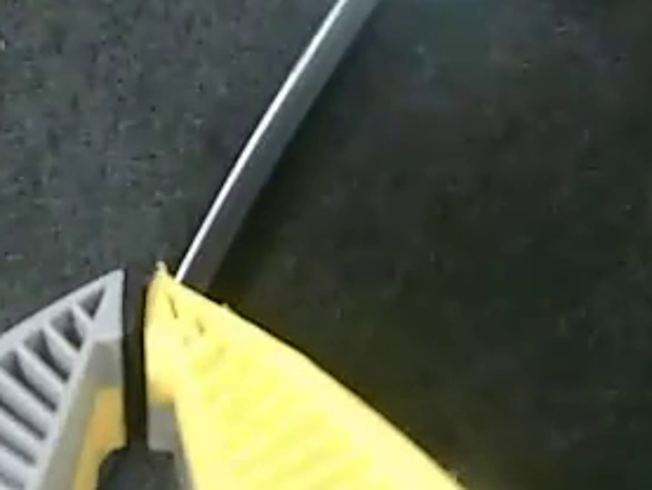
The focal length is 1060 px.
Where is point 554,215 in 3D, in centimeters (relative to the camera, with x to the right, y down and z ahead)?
(2.8, -0.4, 13.5)

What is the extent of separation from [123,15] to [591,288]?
0.070 m

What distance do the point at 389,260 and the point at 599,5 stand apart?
0.041 meters

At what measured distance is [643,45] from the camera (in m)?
0.134

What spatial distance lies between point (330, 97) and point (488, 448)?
4.8 cm

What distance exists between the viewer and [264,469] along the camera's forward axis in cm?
9.8

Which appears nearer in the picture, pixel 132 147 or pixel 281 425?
pixel 281 425

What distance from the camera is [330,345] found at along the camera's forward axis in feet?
0.454

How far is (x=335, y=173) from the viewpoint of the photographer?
138mm

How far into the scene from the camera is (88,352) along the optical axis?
0.110 metres

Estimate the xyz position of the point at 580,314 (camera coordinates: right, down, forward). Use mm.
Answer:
(31, 8, 135)

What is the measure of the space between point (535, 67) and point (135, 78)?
52 millimetres

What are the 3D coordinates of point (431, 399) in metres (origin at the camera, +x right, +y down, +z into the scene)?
(0.013, 0.019, 0.137)

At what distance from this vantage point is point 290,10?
139 mm

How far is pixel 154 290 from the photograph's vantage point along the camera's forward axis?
0.131 metres

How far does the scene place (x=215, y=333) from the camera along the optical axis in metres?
0.118

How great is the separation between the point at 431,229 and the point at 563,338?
0.020 meters

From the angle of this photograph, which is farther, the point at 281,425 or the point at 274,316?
the point at 274,316

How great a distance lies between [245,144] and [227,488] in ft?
0.184

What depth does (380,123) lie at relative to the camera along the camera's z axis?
0.138m
